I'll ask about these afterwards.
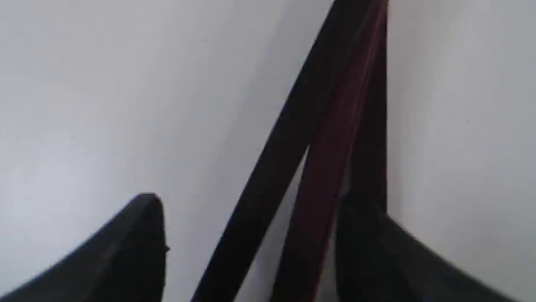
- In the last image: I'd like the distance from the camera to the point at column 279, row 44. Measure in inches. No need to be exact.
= 7
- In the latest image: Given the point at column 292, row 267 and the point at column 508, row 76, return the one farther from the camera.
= point at column 508, row 76
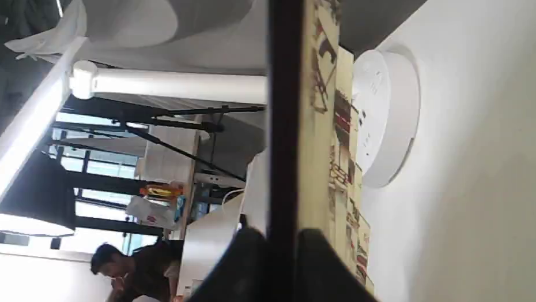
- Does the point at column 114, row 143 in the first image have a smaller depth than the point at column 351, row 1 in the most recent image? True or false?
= True.
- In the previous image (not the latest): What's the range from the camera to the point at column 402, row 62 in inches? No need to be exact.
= 7
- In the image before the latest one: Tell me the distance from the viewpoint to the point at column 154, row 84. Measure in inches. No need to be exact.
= 7
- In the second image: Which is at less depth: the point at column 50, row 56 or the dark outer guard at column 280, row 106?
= dark outer guard at column 280, row 106
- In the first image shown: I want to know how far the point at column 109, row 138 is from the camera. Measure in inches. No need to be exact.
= 7
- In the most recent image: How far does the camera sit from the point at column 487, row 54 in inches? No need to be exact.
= 16
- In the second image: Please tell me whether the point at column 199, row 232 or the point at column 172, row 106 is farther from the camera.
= point at column 172, row 106
